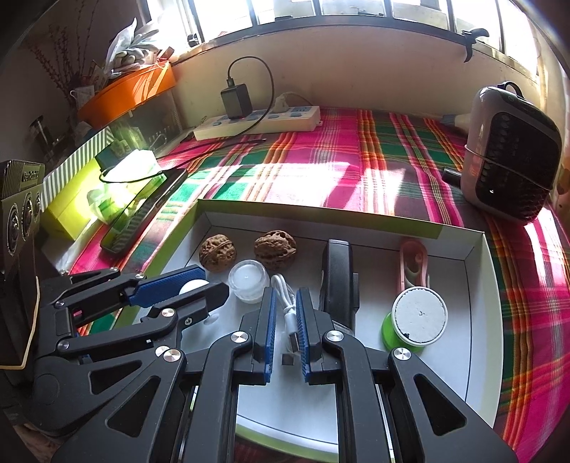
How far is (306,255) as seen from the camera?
0.552 feet

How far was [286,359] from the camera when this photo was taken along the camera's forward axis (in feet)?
0.380

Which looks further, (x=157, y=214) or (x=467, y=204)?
(x=157, y=214)

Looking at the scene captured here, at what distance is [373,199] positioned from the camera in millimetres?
200

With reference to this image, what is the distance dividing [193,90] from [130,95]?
0.603 ft

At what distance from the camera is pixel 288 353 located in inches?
4.64

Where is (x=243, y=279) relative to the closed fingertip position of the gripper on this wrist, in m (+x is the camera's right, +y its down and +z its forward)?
(-0.028, -0.009, 0.016)

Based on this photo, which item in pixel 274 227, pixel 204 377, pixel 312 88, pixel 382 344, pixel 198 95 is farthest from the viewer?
pixel 198 95

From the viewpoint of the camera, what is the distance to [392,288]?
13.7cm

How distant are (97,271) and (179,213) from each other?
13.8 cm

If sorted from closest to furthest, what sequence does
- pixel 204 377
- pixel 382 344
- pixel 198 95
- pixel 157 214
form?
pixel 204 377
pixel 382 344
pixel 157 214
pixel 198 95

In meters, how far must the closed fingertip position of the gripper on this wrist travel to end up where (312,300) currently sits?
0.025

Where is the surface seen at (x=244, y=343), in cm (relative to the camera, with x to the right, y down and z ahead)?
(-1.4, 3.9, 7.5)

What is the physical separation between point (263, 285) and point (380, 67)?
1.478 ft

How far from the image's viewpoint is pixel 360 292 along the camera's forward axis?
5.56 inches

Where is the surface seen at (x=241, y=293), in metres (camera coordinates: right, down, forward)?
(-0.028, 0.036, 0.142)

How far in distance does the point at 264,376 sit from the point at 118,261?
24.4cm

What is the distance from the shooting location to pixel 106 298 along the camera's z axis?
101 millimetres

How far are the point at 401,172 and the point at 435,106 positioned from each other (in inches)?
11.08

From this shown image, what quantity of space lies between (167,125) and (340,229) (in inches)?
20.73

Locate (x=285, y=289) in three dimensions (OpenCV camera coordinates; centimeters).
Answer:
(0.2, 3.3, 14.2)

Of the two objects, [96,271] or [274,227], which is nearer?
[96,271]

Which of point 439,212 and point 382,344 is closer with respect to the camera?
point 382,344

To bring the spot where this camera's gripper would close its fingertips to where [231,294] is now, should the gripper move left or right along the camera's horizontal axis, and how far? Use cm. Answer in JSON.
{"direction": "left", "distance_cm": 4.0}

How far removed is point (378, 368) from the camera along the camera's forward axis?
63 millimetres

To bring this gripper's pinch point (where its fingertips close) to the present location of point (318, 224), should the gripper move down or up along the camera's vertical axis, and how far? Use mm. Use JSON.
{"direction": "up", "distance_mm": 47}

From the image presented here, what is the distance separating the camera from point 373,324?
0.410 ft
